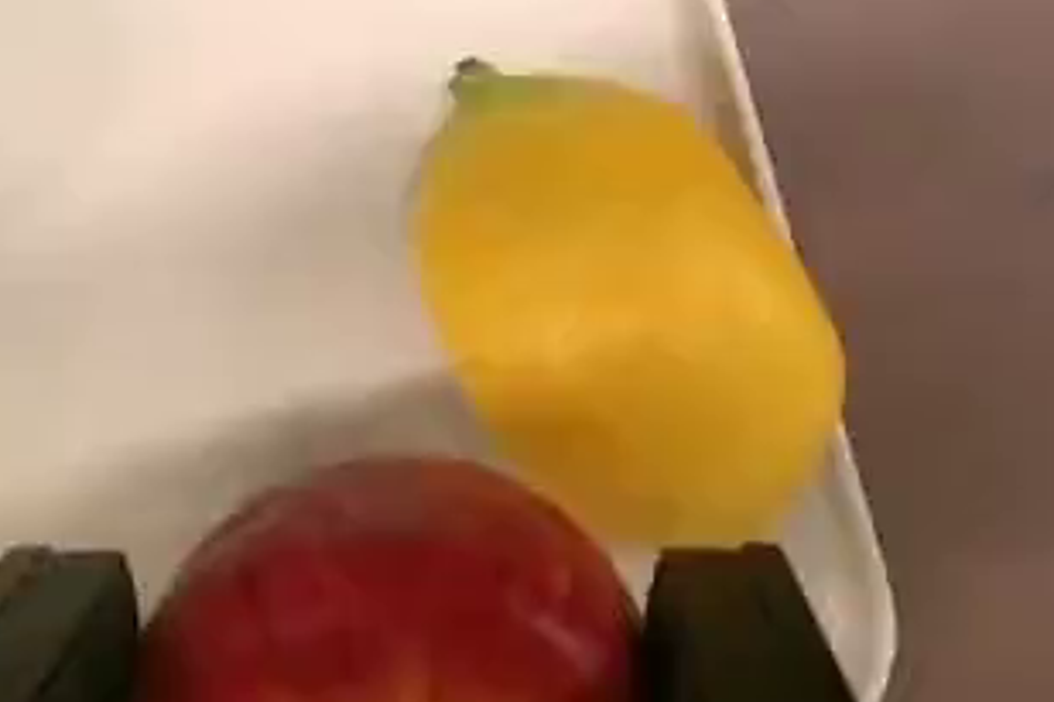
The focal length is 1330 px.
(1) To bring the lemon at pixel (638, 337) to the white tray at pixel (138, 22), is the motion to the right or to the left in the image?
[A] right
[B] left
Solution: B
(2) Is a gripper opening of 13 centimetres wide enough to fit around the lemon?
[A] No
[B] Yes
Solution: B
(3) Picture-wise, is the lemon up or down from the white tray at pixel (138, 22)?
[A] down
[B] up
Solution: A
